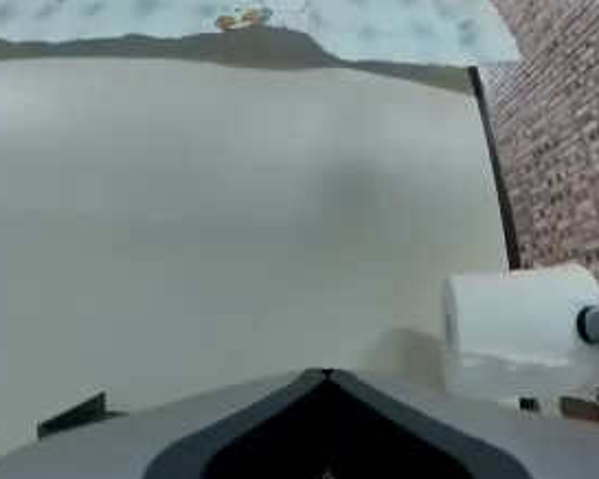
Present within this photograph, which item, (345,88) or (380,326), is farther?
(345,88)

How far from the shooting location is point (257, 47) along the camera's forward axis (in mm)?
363

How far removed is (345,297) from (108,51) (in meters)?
0.400

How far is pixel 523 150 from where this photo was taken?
202.9 centimetres

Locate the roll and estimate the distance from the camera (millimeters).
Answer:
[518, 326], 181 millimeters

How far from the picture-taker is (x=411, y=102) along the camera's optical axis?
1.214 ft

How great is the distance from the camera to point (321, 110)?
350mm

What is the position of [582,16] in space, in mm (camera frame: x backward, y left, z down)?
(-1393, -1789, -1386)

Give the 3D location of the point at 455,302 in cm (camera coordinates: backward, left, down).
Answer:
(-20.5, -10.2, 4.3)

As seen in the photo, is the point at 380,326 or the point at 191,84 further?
the point at 191,84

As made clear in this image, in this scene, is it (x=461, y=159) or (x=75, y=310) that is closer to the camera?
(x=75, y=310)

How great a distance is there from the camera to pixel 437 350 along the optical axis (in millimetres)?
297

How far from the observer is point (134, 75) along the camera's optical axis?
338 mm

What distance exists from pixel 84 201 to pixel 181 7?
255 millimetres

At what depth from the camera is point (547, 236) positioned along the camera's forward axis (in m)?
1.795

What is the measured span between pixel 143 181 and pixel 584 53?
8.070ft

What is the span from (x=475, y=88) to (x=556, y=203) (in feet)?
6.289

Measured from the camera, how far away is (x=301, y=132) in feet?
1.115
